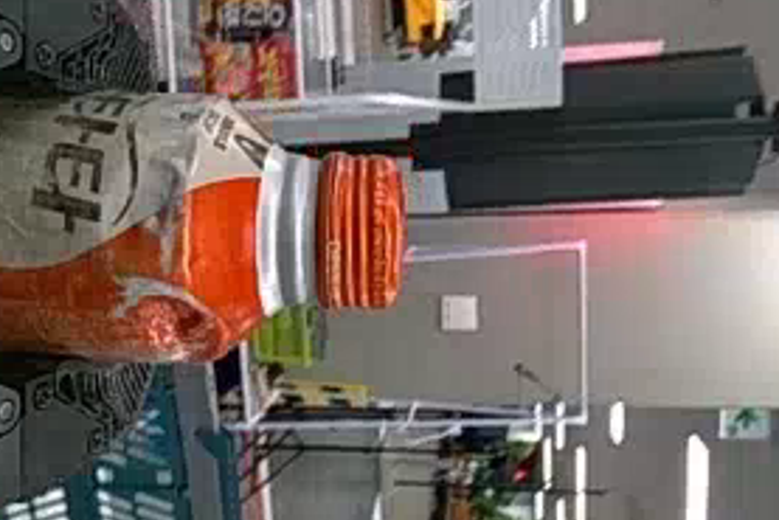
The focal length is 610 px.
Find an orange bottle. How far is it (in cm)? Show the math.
Position in the image: (99, 226)
Edges: (133, 358), (137, 97)
Size in the image = √((137 - 133)² + (358 - 97)²) = 261 px
Physical size ≈ 5.9 cm
Depth = focal length · physical size / size in the image = 610 · 5.9 / 261 = 13.8 cm
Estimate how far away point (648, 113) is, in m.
1.34
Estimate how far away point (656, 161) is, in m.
1.38
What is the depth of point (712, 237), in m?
2.05
